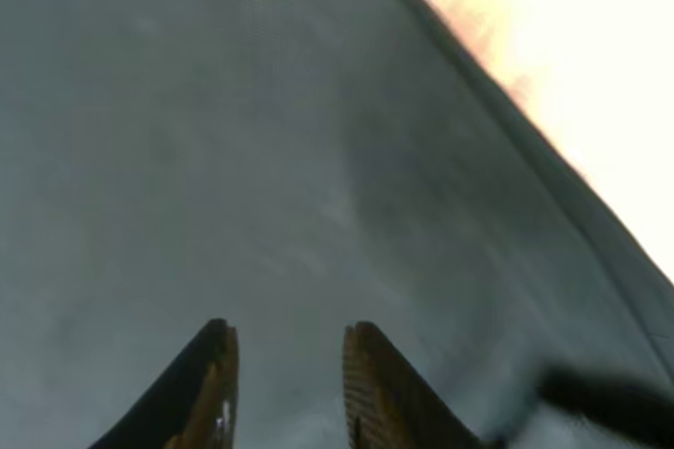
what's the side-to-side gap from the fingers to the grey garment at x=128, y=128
left 2 inches

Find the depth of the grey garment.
6 inches

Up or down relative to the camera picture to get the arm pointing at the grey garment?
up

